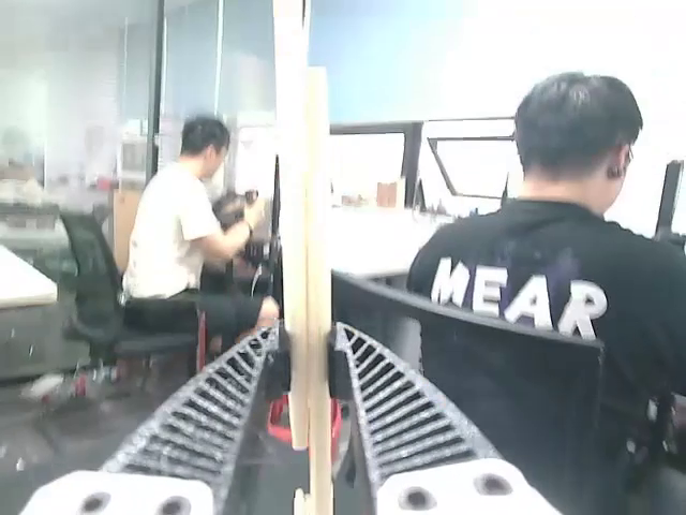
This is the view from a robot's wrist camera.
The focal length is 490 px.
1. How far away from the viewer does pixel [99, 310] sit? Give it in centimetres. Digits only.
165.5
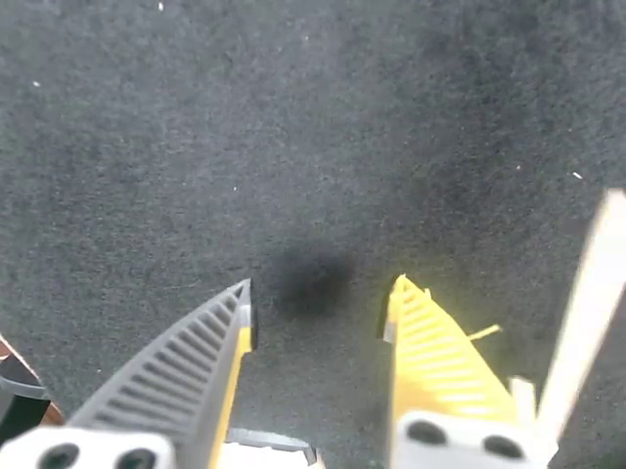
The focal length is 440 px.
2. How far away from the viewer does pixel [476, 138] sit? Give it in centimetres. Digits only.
12.4
